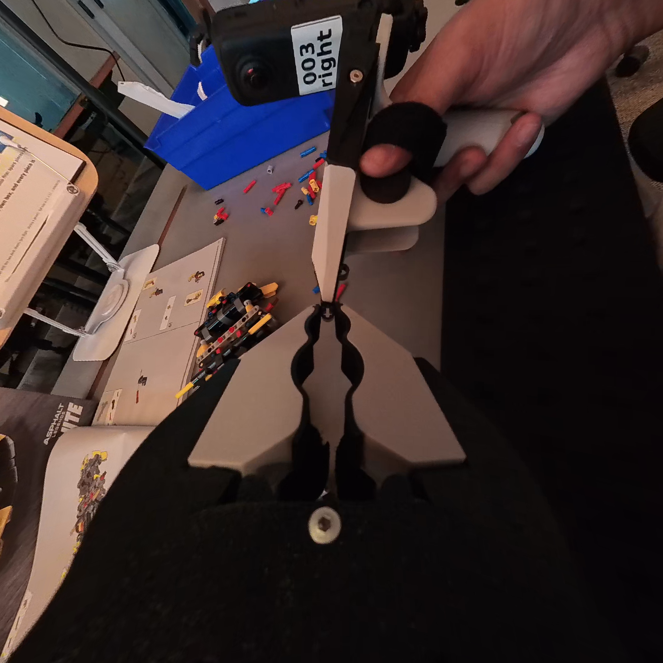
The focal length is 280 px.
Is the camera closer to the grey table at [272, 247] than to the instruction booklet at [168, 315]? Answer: Yes
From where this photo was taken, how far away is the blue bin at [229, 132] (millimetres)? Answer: About 386 mm
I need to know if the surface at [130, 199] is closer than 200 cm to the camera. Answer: No
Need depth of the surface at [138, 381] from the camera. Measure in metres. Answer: About 0.357 m
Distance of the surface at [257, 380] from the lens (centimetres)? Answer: About 8.6 cm
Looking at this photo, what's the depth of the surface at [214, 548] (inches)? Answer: About 1.8 in
